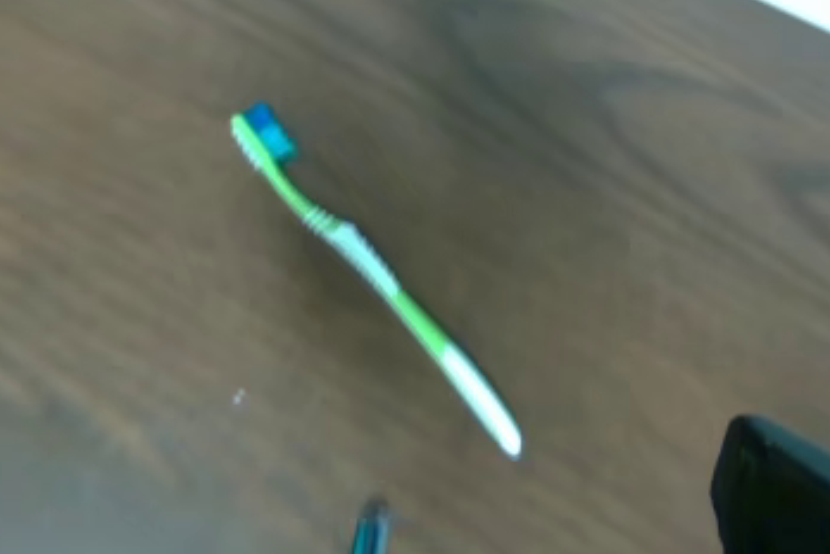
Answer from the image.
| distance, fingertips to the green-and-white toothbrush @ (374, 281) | 246 mm |
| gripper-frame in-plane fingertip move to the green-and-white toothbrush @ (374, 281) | 19 mm right; 114 mm down |
